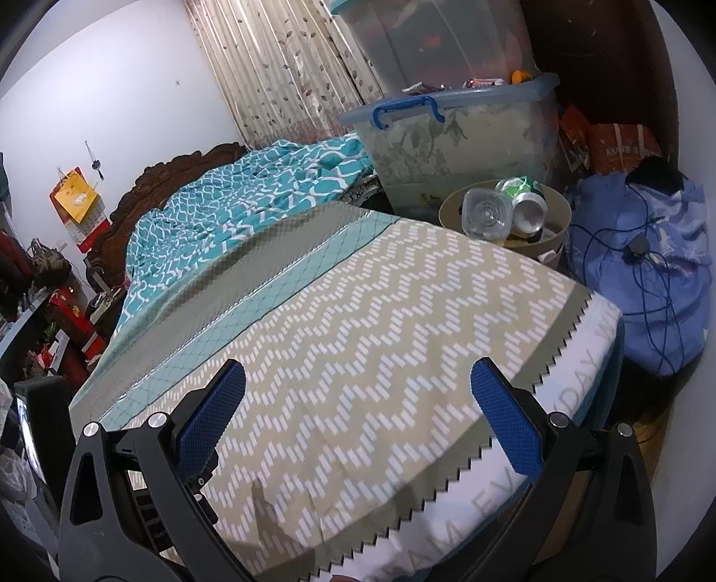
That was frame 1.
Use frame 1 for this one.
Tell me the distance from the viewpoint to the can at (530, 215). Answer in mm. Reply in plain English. Depth: 319 mm.
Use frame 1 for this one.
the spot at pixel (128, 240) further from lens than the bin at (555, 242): Yep.
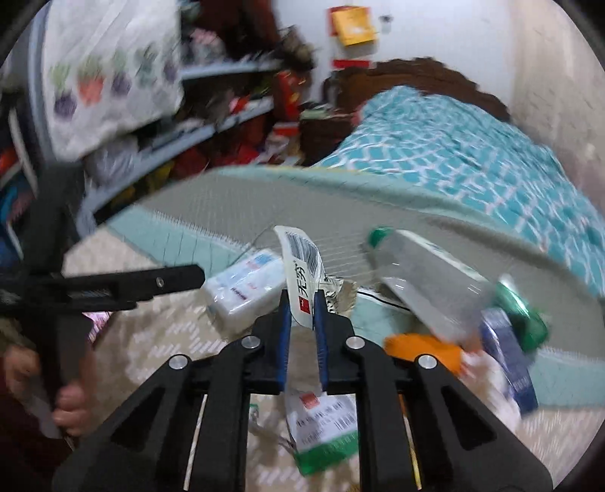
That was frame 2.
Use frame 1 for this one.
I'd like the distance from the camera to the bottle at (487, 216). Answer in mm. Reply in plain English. Its depth is about 292 mm.
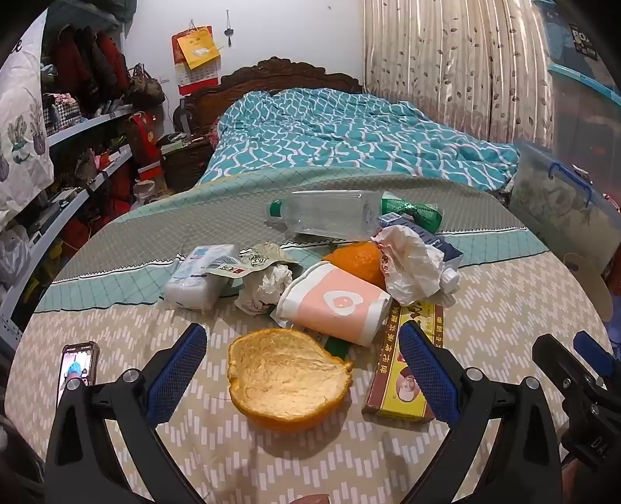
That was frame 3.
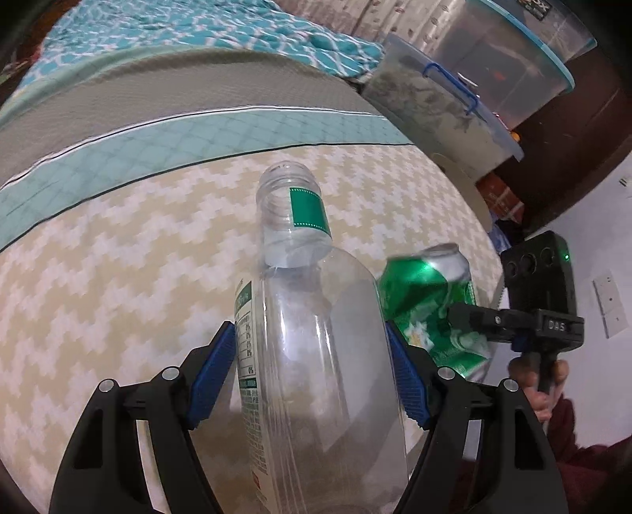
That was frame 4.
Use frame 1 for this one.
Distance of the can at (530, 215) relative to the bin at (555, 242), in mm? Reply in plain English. approx 52 mm
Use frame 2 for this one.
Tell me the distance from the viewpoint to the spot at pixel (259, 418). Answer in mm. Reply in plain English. I'd say 155 mm.
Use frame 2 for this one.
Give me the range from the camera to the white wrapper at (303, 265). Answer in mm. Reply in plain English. Approximately 131 mm.
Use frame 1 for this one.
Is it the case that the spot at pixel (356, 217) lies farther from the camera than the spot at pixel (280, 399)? Yep.
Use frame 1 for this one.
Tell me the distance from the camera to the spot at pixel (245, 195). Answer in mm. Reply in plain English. Close to 1322 mm.
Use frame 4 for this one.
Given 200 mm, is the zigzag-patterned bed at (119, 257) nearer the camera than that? Yep.
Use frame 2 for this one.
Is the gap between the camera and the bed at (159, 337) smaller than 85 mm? Nope.
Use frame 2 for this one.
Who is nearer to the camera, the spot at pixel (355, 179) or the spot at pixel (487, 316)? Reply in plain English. The spot at pixel (487, 316), it seems.
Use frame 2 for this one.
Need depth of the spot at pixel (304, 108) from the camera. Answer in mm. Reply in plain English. Somewhere near 1798 mm.
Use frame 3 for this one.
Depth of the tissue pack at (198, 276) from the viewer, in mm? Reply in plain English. That's 244 mm.
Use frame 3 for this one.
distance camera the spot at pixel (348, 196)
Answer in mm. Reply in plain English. Depth: 279 mm.
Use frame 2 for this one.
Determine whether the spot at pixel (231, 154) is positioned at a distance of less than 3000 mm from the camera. Yep.
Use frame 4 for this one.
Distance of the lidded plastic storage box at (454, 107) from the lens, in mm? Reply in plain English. Its depth is about 414 mm.
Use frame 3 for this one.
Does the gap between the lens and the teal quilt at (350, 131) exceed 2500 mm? Nope.
